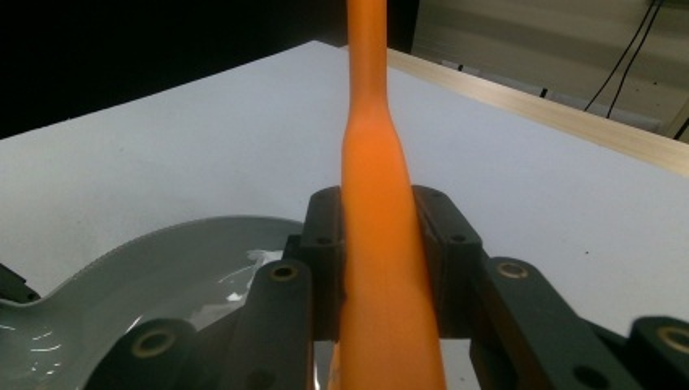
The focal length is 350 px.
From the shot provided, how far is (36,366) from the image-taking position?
165 millimetres

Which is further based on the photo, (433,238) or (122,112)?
(122,112)

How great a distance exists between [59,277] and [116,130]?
0.589 feet

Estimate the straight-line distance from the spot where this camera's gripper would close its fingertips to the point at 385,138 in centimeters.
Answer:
3.9

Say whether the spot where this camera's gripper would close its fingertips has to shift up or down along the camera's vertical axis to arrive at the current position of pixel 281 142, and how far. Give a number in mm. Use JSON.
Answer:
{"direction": "up", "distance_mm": 55}

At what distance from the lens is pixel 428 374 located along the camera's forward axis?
0.067 meters

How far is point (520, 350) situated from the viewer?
0.053 m

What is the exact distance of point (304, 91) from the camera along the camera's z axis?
15.85 inches

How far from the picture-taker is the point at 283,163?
30.0cm

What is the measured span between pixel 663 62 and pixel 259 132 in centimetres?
129.3

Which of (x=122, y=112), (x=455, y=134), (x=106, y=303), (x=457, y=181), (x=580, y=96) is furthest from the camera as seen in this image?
(x=580, y=96)

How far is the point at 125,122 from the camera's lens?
0.359 meters

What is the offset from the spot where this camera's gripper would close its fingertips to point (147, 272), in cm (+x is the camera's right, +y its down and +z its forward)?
(-11.6, 3.6, 7.9)

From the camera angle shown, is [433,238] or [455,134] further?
[455,134]

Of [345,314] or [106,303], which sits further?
[106,303]

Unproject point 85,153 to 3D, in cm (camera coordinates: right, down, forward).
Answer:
(-23.5, -3.7, 31.9)

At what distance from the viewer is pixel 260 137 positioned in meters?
0.333

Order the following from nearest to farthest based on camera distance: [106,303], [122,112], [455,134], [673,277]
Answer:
[106,303] → [673,277] → [455,134] → [122,112]

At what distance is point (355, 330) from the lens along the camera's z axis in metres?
0.075

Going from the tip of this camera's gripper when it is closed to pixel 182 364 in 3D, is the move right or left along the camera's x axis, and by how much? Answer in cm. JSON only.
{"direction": "left", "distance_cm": 3.3}

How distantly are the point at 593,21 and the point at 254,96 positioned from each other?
47.98 inches

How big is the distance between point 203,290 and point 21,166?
9.35 inches

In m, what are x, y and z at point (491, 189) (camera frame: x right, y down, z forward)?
(0.113, -0.004, 0.271)

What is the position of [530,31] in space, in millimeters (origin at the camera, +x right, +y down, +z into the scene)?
(660, -575, 1240)

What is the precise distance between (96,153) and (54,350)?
20.6cm

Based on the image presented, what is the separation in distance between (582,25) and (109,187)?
54.65 inches

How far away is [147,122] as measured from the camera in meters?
0.358
